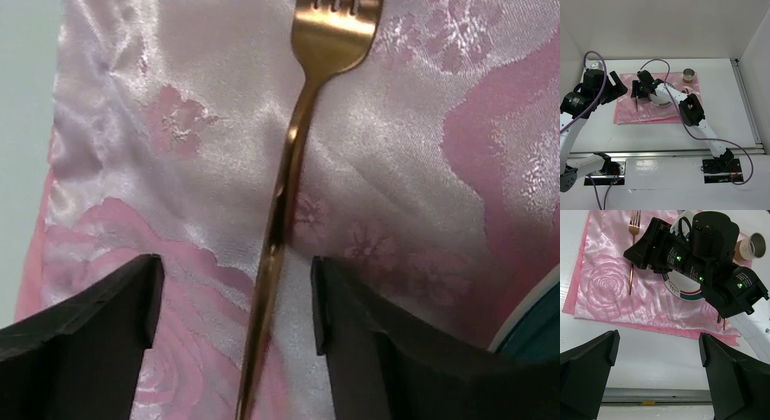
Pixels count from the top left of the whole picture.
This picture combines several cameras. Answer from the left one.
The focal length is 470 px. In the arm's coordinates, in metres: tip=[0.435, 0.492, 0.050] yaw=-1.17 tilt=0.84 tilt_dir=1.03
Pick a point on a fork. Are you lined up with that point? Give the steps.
Fork: pixel (332, 32)
Spot straight below the gripper: (257, 255)
Gap right in the image ~ 0.025 m
Gap up in the image ~ 0.070 m
Image right, in the arm's axes = (cos(yaw), sin(yaw)) = (cos(-1.17), sin(-1.17)) = (0.390, -0.921)
Image up, in the arm's axes = (-sin(yaw), cos(yaw)) = (0.921, 0.390)
Move = gap right * image right + gap up * image up = 0.025 * (0.390, -0.921) + 0.070 * (0.921, 0.390) = (0.074, 0.004) m
Goal = tip + move = (0.435, 0.492) + (0.074, 0.004) = (0.509, 0.496) m
Length of the move = sqrt(0.074**2 + 0.004**2) = 0.074 m
Lined up (within 0.02 m)? 0.074 >= 0.02, so no
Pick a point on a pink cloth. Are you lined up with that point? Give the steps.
Pink cloth: pixel (160, 103)
Spot straight below the gripper: (257, 255)
Gap right in the image ~ -0.041 m
Gap up in the image ~ 0.050 m
Image right, in the arm's axes = (cos(yaw), sin(yaw)) = (cos(-1.17), sin(-1.17)) = (0.390, -0.921)
Image up, in the arm's axes = (-sin(yaw), cos(yaw)) = (0.921, 0.390)
Move = gap right * image right + gap up * image up = -0.041 * (0.390, -0.921) + 0.050 * (0.921, 0.390) = (0.030, 0.057) m
Goal = tip + move = (0.435, 0.492) + (0.030, 0.057) = (0.465, 0.549) m
Length of the move = sqrt(0.030**2 + 0.057**2) = 0.064 m
Lined up (within 0.02 m)? 0.064 >= 0.02, so no
